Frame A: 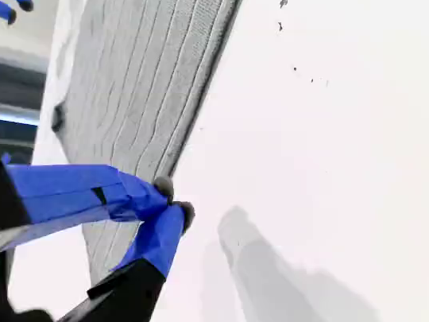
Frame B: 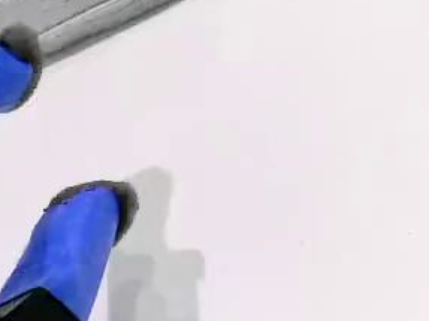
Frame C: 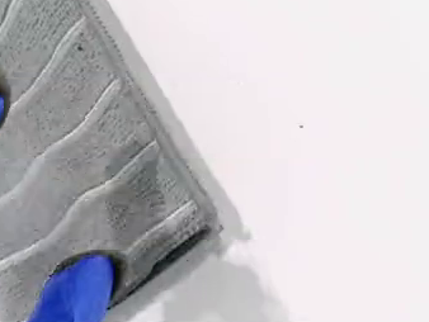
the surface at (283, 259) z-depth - 0.186 m
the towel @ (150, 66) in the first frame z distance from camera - 0.230 m
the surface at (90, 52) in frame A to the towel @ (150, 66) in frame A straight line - 0.149 m
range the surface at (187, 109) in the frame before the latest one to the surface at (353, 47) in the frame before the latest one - 0.044 m
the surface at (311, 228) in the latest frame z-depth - 0.180 m
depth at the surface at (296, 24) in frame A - 0.134 m
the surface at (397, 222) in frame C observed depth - 0.169 m
